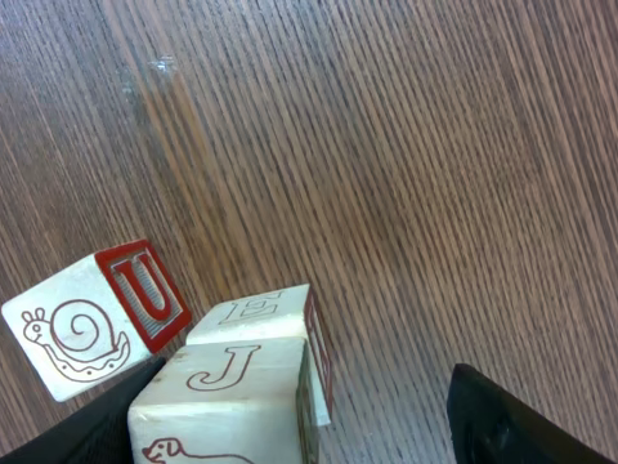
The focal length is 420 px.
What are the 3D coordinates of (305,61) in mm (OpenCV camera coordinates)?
(-1, -49, 121)

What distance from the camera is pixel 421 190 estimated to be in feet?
0.407

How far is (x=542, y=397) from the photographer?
0.131 m

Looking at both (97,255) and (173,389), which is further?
(97,255)

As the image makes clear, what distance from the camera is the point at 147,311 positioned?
112 millimetres

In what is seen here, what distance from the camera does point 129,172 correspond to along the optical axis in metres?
0.129

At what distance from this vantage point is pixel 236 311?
0.116 m

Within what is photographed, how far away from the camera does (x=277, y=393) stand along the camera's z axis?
7.2cm

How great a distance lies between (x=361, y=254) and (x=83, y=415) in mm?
83

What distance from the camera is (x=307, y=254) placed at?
129 millimetres

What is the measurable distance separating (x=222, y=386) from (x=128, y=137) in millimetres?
86

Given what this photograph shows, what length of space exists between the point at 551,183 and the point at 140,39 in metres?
0.128

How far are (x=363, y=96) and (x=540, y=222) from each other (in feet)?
0.210

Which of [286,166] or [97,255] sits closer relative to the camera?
[97,255]

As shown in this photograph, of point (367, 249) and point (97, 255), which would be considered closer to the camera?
point (97, 255)

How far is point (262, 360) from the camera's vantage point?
86 millimetres

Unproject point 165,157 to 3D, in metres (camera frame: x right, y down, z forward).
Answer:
(-0.044, -0.023, 0.127)
